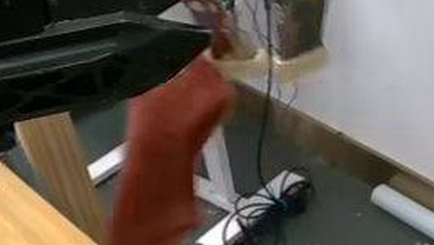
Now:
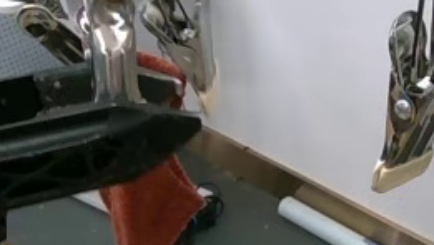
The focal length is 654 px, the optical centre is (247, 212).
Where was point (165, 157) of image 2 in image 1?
moved
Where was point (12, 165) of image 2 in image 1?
moved
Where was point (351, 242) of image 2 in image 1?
out of view
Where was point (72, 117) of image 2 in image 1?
moved
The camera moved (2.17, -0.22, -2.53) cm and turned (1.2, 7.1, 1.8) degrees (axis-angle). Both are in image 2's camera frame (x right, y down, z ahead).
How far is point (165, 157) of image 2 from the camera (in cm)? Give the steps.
In image 1: it moved, so can't triangulate
Depth ≈ 21.2 cm
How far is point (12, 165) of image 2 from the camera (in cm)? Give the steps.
In image 1: it moved, so can't triangulate
Depth ≈ 19.2 cm
